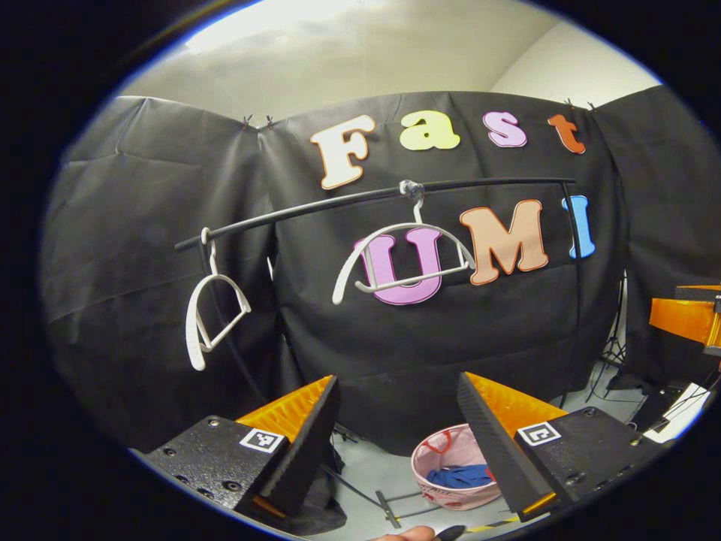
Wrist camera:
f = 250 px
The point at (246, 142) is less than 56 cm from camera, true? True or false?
false
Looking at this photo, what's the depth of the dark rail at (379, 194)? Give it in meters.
0.389 m
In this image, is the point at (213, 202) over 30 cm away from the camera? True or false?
true
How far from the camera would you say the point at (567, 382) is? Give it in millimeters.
617 mm
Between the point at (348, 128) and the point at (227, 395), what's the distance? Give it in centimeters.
117.3 cm
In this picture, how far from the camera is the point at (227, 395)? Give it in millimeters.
547 mm
